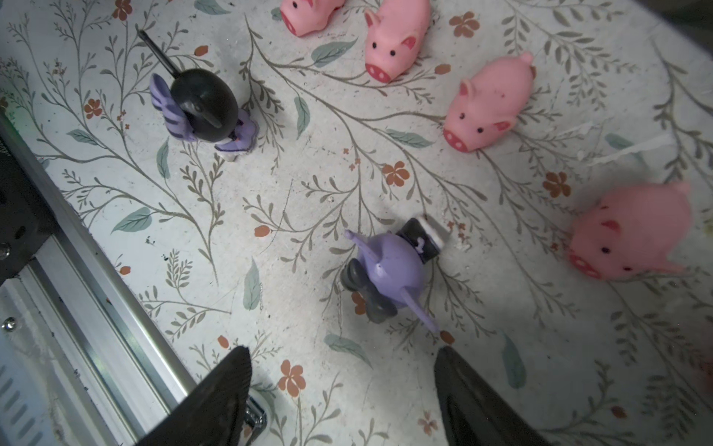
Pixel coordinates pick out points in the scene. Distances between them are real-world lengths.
The point at (x=604, y=290) and the point at (x=165, y=248): distance? A rough figure will do. Tell me briefly.
Answer:
Best guess: 0.26 metres.
What's the distance from my viewpoint to the point at (x=137, y=283)? A rough figure will do. Tell me briefly.
Answer:
Roughly 0.17 metres.
Checking: how far is the point at (x=452, y=37) from my camera right now? A rough figure will do. Tell me briefly.
Answer:
It's roughly 0.16 metres from the lens.
Find the real distance, not the image one, between the point at (x=360, y=430) and the point at (x=228, y=28). A rough figure will do. Tell me briefly.
Answer:
Best guess: 0.26 metres.
Tell me whether the point at (x=360, y=430) is closer to the camera than the point at (x=228, y=28). Return a boolean.
Answer:
True
So how far away from us is the point at (x=136, y=339) in this picture? A rough figure will do. Tell me briefly.
Answer:
0.17 metres from the camera.
